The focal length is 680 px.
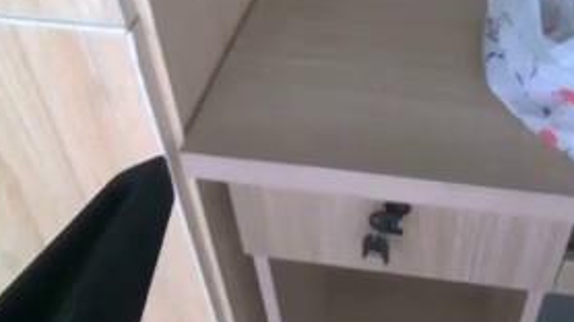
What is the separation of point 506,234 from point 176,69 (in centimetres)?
29.4

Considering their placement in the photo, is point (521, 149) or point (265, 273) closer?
point (521, 149)

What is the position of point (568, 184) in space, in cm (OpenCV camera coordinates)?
(21.5, 1.8, 49.4)

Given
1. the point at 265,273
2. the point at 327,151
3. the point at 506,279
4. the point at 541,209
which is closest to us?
the point at 541,209

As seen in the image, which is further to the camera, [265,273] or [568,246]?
[265,273]

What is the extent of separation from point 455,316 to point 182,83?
66.6 centimetres

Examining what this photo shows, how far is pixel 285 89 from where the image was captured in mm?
594

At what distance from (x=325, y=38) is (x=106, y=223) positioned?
1.783 feet

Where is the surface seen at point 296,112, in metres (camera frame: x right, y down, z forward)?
(0.011, -0.039, 0.573)

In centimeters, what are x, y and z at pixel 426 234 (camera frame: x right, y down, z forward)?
(11.9, 6.3, 56.0)

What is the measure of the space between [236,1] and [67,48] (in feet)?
0.625

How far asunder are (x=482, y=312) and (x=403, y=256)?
1.674 feet

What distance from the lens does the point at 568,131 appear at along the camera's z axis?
0.492 metres

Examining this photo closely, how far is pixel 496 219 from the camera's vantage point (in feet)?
1.740

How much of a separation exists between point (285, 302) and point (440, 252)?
0.240 metres

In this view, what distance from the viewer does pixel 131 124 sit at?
21.34 inches

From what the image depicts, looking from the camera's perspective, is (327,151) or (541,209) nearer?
(541,209)

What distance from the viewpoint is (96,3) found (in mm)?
469

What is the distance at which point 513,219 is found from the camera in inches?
20.73

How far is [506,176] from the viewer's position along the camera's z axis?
1.662 ft

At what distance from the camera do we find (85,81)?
0.521 metres

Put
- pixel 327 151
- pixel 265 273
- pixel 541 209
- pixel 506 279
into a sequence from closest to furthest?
pixel 541 209 < pixel 327 151 < pixel 506 279 < pixel 265 273

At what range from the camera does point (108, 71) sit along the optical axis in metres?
0.509
